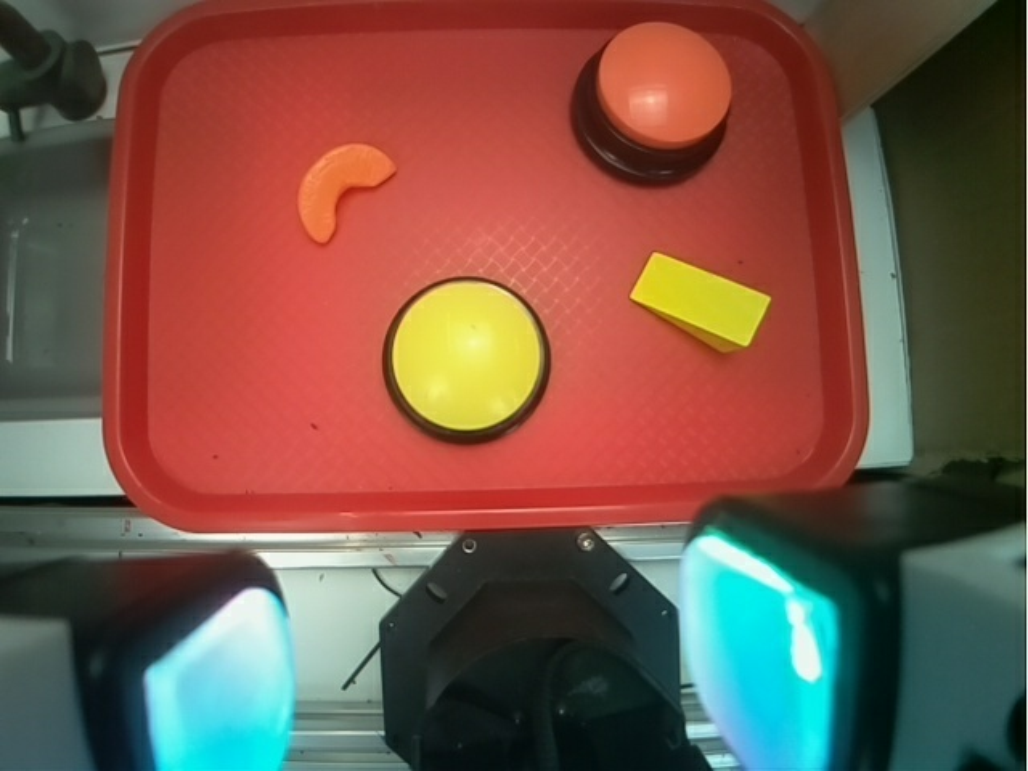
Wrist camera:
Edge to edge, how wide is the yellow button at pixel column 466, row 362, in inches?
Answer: Just about 3.2 in.
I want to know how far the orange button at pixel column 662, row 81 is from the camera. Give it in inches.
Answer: The orange button at pixel column 662, row 81 sits about 10.3 in away.
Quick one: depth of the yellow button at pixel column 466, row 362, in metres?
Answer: 0.255 m.
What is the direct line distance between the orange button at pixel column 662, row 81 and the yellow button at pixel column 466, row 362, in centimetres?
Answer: Roughly 17.6 cm in a straight line.
